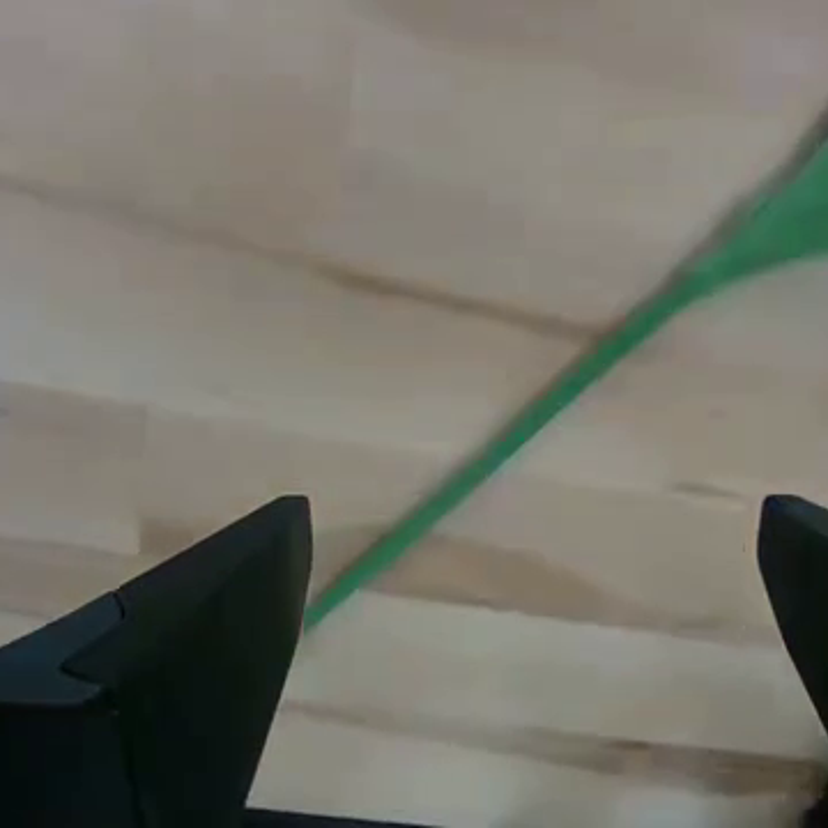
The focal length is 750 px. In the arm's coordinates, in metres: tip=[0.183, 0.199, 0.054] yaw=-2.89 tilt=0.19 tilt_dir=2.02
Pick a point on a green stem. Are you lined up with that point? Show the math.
Green stem: at (592, 369)
Spot straight below the gripper: (519, 335)
Offset right in the image ~ 0.016 m
Offset up in the image ~ -0.008 m
Image right, in the arm's axes = (cos(yaw), sin(yaw)) = (cos(-2.89), sin(-2.89)) = (-0.969, -0.249)
Image up, in the arm's axes = (-sin(yaw), cos(yaw)) = (0.249, -0.969)
Move = offset right * image right + offset up * image up = 0.016 * (-0.969, -0.249) + (-0.008) * (0.249, -0.969) = (-0.017, 0.004) m
Goal = tip + move = (0.183, 0.199) + (-0.017, 0.004) = (0.166, 0.203) m
Distance to move = sqrt((-0.017)**2 + 0.004**2) = 0.017 m
Lined up (within 0.02 m)? 0.017 < 0.02, so yes
